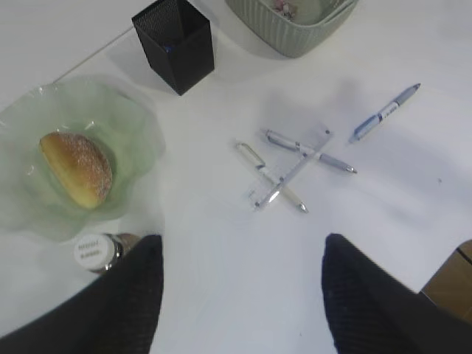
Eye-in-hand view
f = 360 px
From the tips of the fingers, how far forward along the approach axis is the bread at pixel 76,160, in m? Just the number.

0.320

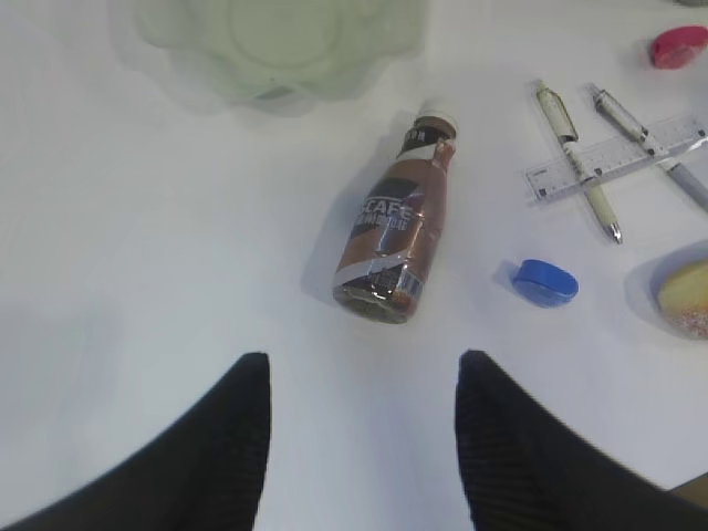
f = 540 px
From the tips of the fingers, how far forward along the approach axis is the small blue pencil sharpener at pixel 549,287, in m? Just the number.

0.235

